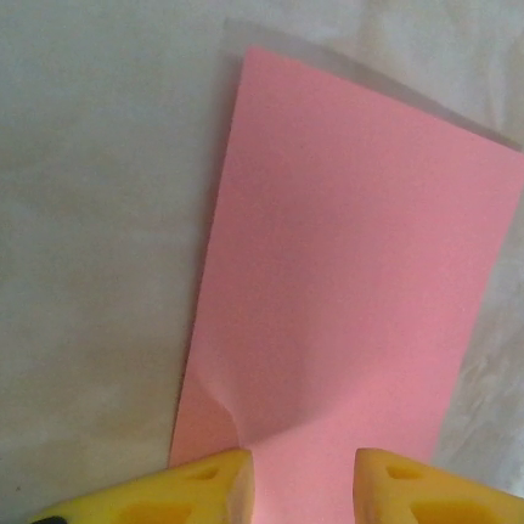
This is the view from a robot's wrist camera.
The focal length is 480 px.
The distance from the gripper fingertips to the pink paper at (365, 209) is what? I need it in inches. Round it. 2 inches
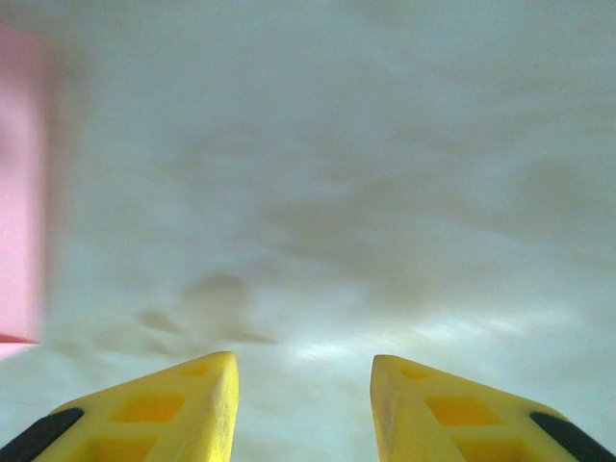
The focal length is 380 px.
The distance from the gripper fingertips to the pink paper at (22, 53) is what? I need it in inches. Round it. 5 inches
